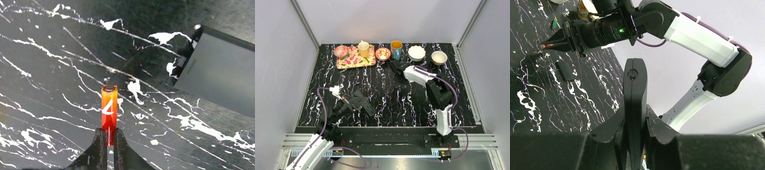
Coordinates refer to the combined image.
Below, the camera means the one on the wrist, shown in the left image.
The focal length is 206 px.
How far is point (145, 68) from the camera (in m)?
0.136
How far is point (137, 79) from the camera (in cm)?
14.3
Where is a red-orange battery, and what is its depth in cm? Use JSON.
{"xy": [109, 112], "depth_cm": 13.2}
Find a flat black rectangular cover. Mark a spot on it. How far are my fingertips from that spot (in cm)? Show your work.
Where the fingertips would meet: at (111, 136), depth ≈ 14.9 cm
Flat black rectangular cover: at (230, 78), depth ≈ 11.8 cm
Forward = object depth − fingertip depth = 11.8 − 14.9 = -3.1 cm
Right of the fingertips ≈ 6.9 cm
Down from the fingertips ≈ -3.7 cm
Total distance = √(forward² + right² + down²) = √((-3.1)² + 6.9² + (-3.7)²) = 8.4 cm
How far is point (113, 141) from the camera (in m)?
0.118
